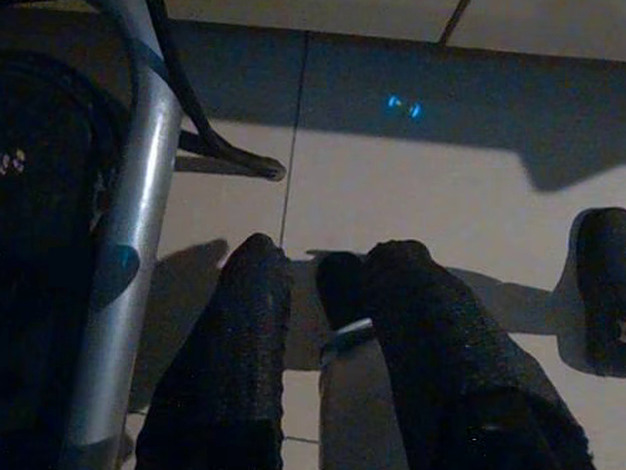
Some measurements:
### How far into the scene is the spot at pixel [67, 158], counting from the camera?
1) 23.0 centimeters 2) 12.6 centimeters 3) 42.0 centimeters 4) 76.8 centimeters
1

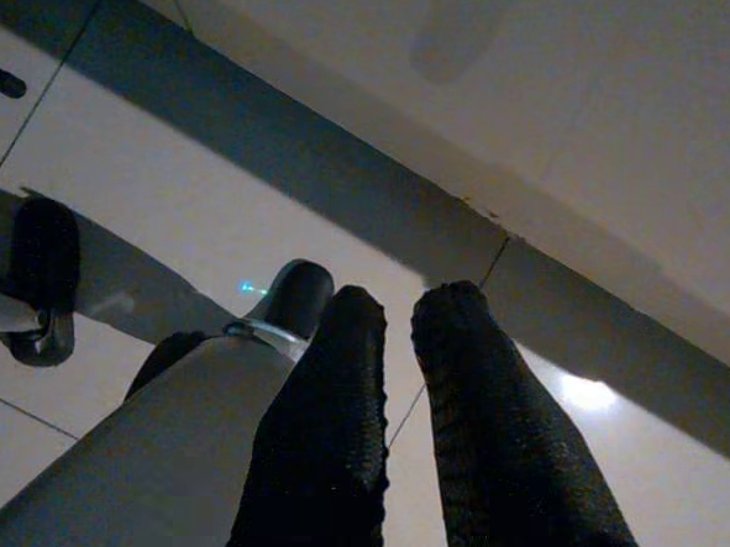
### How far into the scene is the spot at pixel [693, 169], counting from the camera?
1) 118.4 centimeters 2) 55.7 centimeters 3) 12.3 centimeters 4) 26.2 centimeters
4

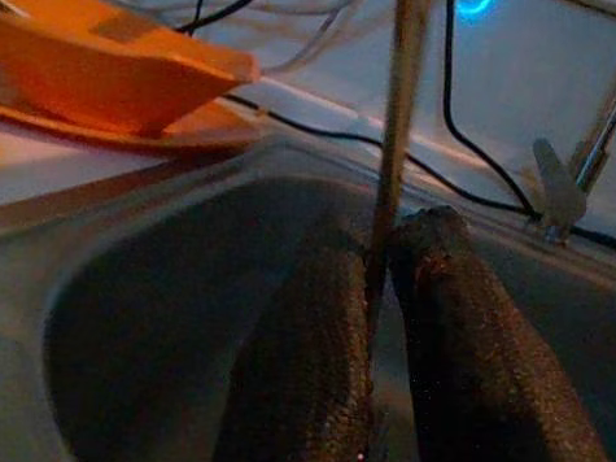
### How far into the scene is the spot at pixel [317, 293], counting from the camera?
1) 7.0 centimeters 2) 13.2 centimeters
1

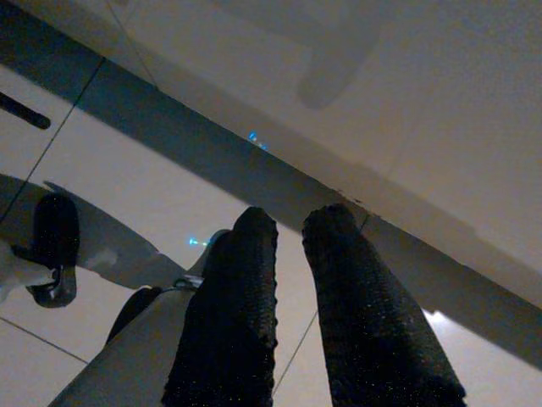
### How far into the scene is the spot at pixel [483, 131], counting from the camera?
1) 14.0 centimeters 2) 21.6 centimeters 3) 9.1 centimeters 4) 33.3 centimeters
2

